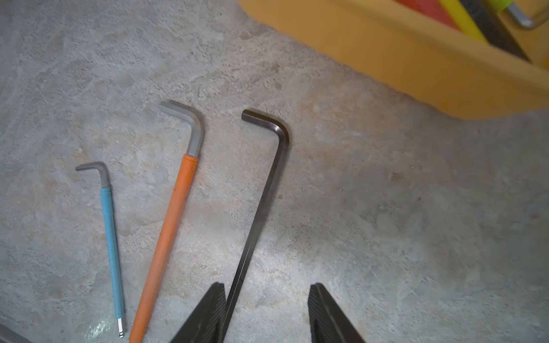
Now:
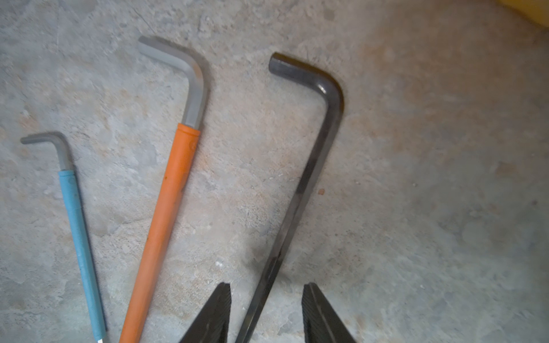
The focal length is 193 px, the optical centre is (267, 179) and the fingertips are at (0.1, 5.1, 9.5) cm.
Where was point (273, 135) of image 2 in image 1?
[247, 160]
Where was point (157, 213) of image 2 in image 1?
[167, 217]
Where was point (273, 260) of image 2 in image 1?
[249, 247]
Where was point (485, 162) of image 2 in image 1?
[384, 173]
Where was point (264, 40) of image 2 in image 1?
[239, 101]
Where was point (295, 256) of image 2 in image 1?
[265, 243]
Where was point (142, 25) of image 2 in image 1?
[162, 93]
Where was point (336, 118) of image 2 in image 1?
[284, 148]
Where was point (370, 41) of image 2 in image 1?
[304, 101]
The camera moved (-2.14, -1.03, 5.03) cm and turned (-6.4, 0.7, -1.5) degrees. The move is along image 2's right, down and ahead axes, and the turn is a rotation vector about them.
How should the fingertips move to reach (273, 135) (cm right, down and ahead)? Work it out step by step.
In image 1: (247, 160)
Lens distortion: small
With the camera's turn undone = (247, 160) rotated by (6.4, -0.7, 1.5) degrees = (245, 137)
Disparity in x = 245 - 273 = -28 px
Pixels from centre = 245 - 267 = -22 px
Depth = (focal length * move right - pixels from centre * move ahead) / disparity = (193 * (-2.14) - (-22) * 5.03) / (-28) = (-413.02 - (-110.66)) / (-28) = -302.36 / (-28) = 10.8 cm
Right of the camera: about 0.3 cm
Down from the camera: about -2.3 cm
Offset = (right, down, depth) - fingertips = (0.3, -2.3, 10.8) - (0.1, 5.1, 9.5) = (0.2, -7.4, 1.3) cm
Between the fingers? no
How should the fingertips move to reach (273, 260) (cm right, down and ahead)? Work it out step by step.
In image 1: (249, 247)
Lens distortion: small
With the camera's turn undone = (249, 247) rotated by (6.4, -0.7, 1.5) degrees = (246, 223)
Disparity in y = 223 - 260 = -37 px
Pixels from centre = 223 - 179 = 44 px
Depth = (focal length * move down - pixels from centre * move ahead) / disparity = (193 * (-1.03) - 44 * 5.03) / (-37) = (-198.79 - 221.32) / (-37) = -420.11 / (-37) = 11.4 cm
Right of the camera: about 0.4 cm
Down from the camera: about 4.5 cm
Offset = (right, down, depth) - fingertips = (0.4, 4.5, 11.4) - (0.1, 5.1, 9.5) = (0.3, -0.6, 1.9) cm
Between the fingers? no
